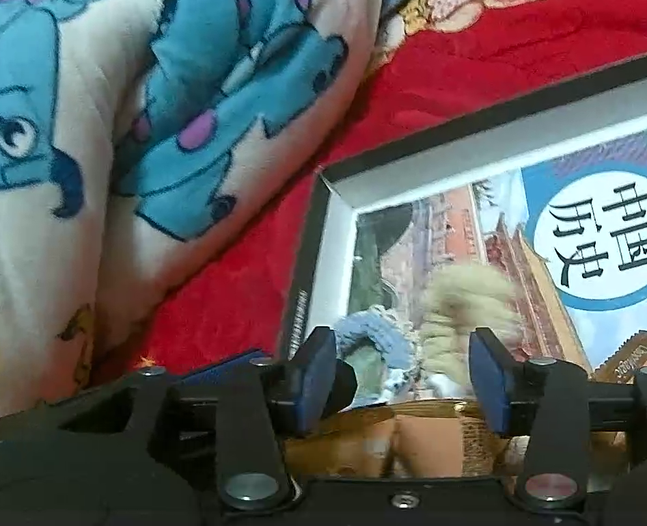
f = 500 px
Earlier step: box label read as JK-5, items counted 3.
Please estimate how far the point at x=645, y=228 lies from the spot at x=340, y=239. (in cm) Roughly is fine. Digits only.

18

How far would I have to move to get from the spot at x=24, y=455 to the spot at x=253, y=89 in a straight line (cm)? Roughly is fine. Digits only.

32

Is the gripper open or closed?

The gripper is open.

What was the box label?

JK-5

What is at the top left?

A cream blanket with blue cartoon figures

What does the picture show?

A black two-fingered gripper is over an open box with bundles of yarn-like material in it, on red fabric beside a cartoon-print blanket.

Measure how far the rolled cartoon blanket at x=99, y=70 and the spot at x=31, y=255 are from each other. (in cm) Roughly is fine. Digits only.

13

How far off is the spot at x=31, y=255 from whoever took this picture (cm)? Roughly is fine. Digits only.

28

